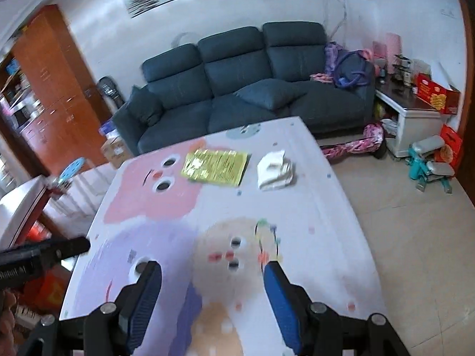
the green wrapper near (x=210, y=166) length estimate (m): 0.147
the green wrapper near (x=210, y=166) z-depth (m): 0.514
